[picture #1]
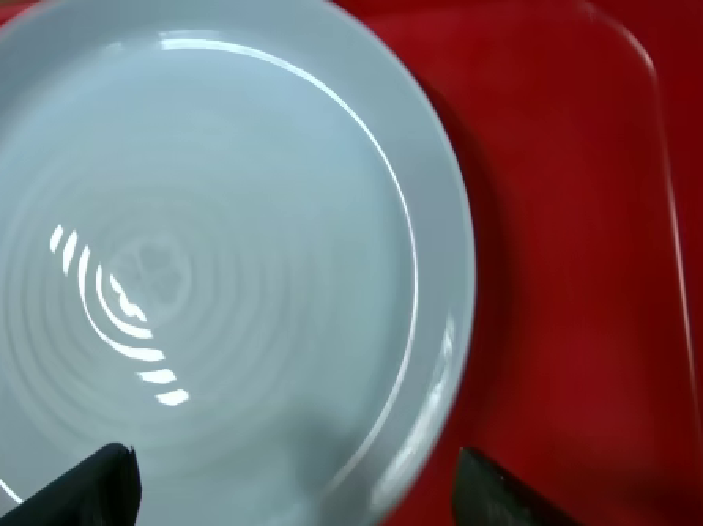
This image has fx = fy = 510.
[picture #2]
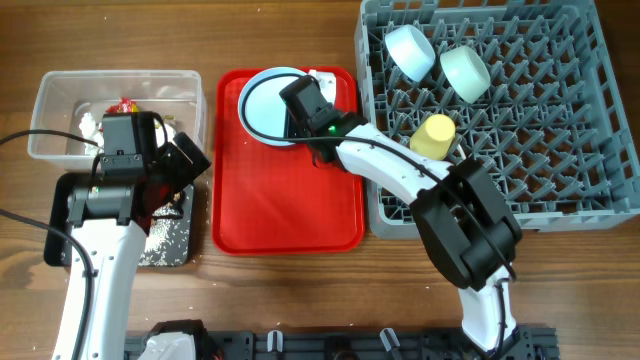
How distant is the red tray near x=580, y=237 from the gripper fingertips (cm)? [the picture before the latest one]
10.0
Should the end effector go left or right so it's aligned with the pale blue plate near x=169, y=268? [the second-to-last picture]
left
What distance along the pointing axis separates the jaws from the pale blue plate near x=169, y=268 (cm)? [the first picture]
7.5
